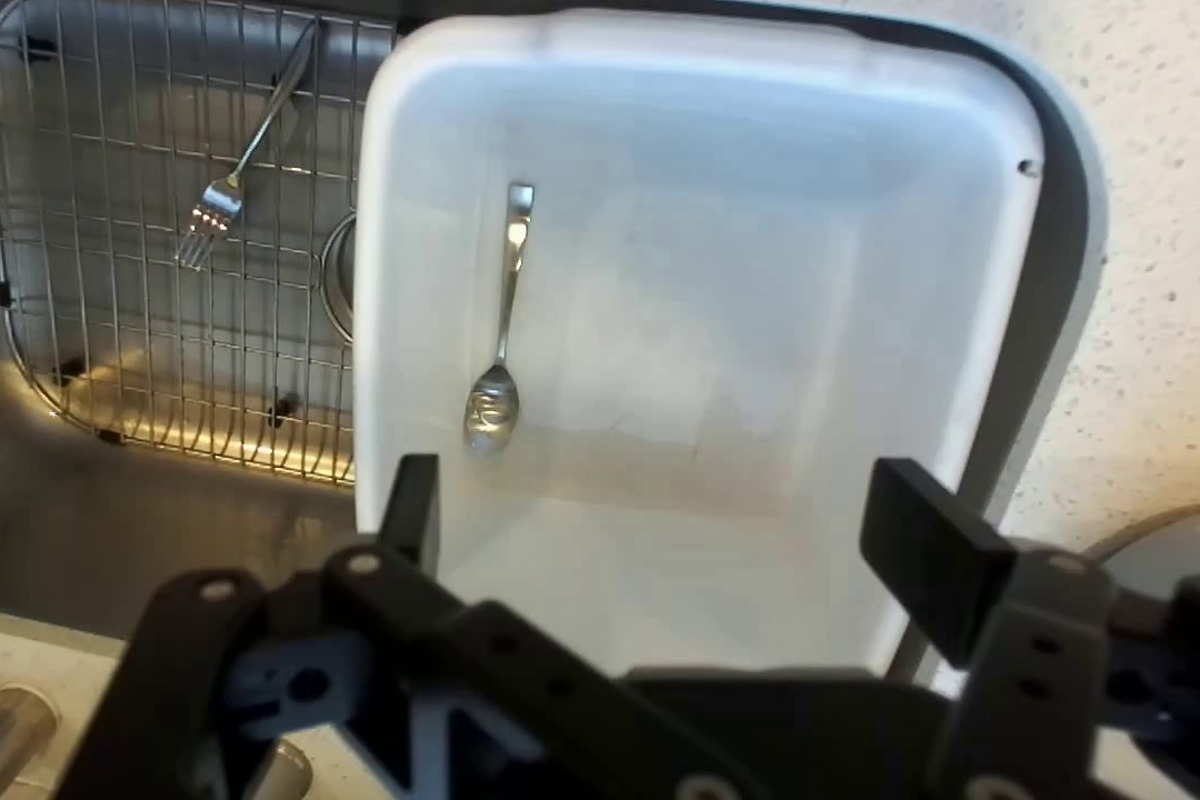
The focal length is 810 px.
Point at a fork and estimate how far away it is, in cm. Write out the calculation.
Position in the image: (218, 207)
Edge pixels: (181, 265), (310, 59)
Apparent span = sqrt((310 - 181)**2 + (265 - 59)**2) = 243 px
Actual span ~ 19.4 cm
Distance = focal length * actual span / apparent span = 810 * 19.4 / 243 = 64.7 cm
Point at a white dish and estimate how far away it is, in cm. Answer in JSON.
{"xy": [781, 170], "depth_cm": 51.5}
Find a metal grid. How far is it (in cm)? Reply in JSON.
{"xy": [188, 359], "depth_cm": 68.8}
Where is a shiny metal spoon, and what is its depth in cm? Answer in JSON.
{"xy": [495, 403], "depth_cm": 60.5}
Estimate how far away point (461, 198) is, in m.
0.488
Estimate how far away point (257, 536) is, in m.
0.641
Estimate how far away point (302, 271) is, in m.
0.645
